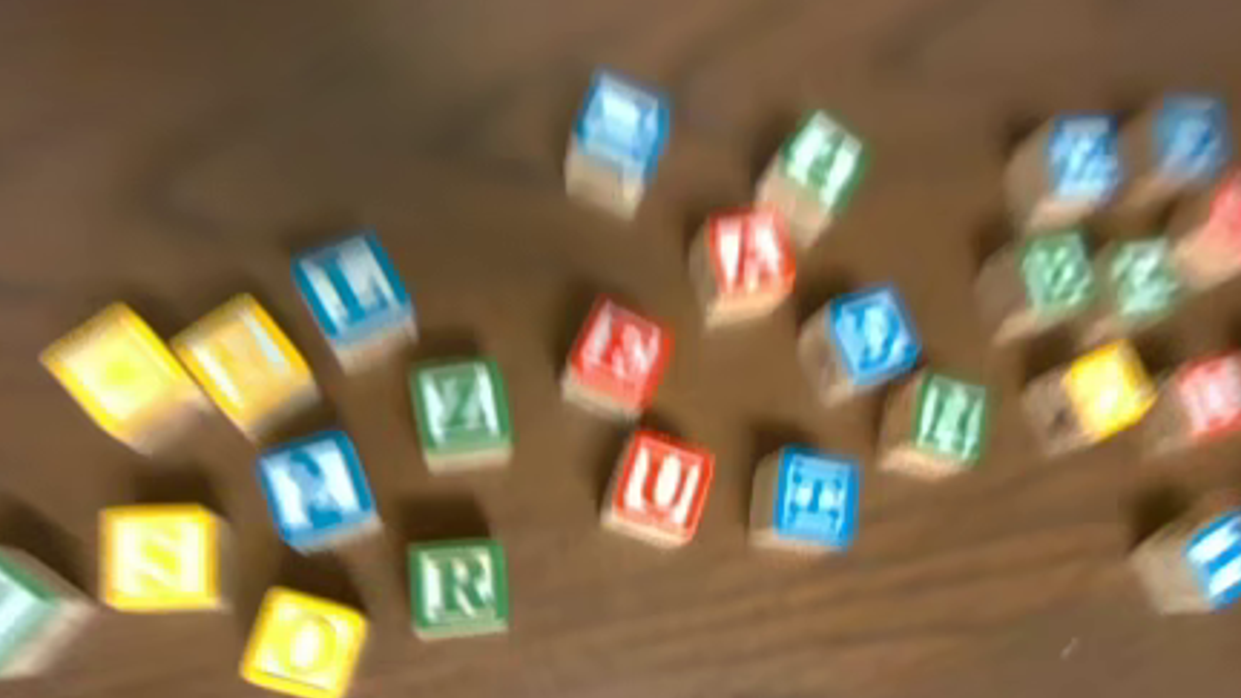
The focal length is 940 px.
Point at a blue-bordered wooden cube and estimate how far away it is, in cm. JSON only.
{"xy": [317, 486], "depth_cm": 30.2}
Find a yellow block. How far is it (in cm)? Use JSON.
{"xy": [239, 357], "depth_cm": 30.2}
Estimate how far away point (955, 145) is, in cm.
41.4
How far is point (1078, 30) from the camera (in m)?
0.44
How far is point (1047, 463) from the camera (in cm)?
40.0
